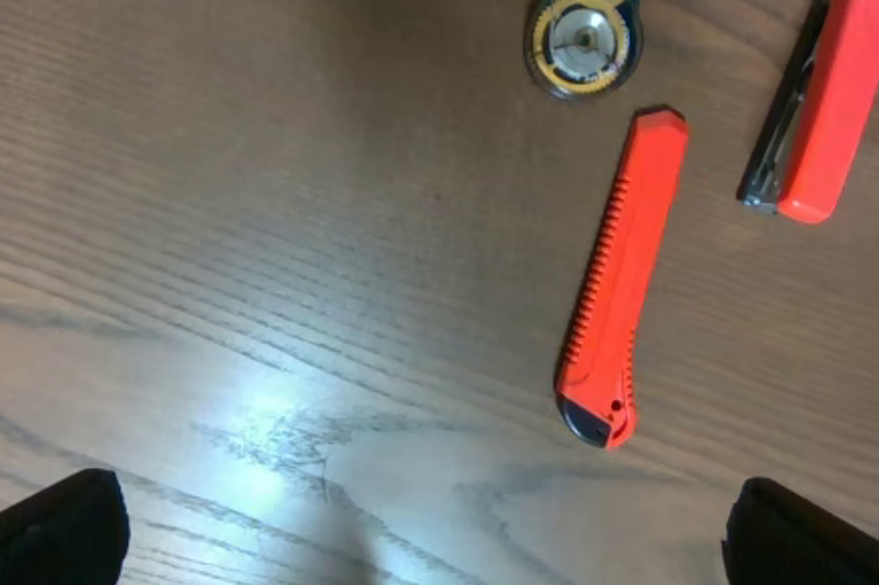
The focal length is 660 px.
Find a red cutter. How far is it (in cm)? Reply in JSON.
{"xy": [594, 378], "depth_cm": 28.3}
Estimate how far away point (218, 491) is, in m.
0.296
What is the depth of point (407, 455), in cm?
29.9
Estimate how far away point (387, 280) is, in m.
0.286
